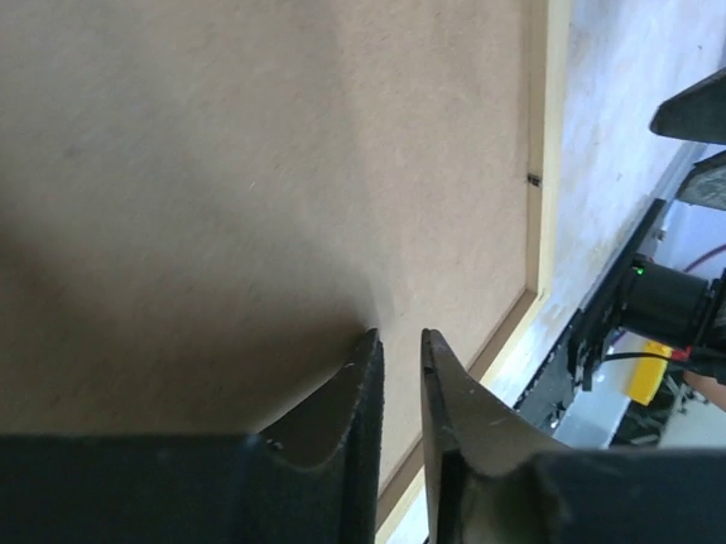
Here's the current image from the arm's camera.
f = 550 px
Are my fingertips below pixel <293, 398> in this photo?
no

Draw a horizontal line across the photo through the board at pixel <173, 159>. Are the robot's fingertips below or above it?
below

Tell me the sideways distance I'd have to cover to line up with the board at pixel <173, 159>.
left by 3.9 centimeters

